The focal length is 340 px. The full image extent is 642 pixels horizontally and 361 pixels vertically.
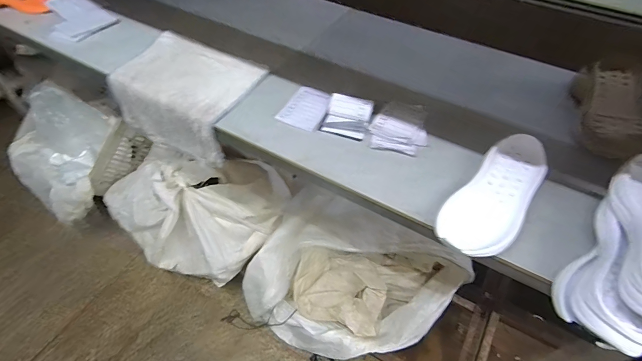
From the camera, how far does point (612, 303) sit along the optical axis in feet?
1.360

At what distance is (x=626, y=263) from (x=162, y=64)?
93.2 centimetres

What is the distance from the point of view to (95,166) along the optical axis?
51.49 inches

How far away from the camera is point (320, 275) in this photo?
1198 millimetres

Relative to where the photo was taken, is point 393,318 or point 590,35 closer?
point 590,35

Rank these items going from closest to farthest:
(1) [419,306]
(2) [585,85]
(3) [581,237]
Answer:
(3) [581,237]
(2) [585,85]
(1) [419,306]

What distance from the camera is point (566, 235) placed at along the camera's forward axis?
1.785ft

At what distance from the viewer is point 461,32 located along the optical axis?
1.135 meters

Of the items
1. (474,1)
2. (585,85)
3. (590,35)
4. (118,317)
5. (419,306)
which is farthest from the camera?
(118,317)

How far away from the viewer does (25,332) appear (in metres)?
1.328

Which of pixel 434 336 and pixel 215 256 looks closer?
pixel 215 256

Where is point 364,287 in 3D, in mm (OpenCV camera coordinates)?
(159, 391, 1233)

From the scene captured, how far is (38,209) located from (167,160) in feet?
2.935

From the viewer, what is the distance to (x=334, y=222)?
1253mm

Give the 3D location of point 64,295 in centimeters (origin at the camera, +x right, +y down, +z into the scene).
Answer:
(-108.7, 48.6, 142.3)

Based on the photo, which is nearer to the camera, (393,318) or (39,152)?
(393,318)

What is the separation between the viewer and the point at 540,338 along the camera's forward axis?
135.3 cm

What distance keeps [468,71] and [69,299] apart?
5.786ft

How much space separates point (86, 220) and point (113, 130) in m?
0.485

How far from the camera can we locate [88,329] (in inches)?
52.96

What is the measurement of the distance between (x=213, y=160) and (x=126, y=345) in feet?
3.396

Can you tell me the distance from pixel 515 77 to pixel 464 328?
959 millimetres

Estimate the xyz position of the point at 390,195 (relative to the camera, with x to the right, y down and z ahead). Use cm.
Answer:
(12.1, 2.7, 58.4)
